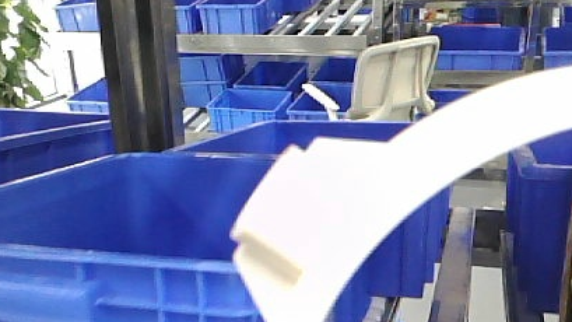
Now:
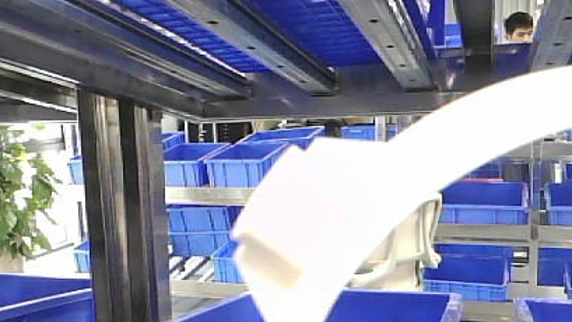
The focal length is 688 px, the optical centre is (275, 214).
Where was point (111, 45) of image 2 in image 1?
out of view
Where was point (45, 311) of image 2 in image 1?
[69, 139]
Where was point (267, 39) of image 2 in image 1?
out of view
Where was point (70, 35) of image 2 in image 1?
out of view
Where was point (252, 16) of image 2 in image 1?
out of view
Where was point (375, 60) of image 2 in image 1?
out of view
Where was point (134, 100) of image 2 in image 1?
out of view
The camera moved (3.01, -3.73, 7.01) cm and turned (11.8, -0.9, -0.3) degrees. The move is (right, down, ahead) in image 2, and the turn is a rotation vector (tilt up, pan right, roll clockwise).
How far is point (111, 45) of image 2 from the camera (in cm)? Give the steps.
In image 1: out of view, so can't triangulate
Depth ≈ 76.8 cm
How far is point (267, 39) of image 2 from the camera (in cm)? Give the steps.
In image 1: out of view, so can't triangulate
Depth ≈ 75.8 cm
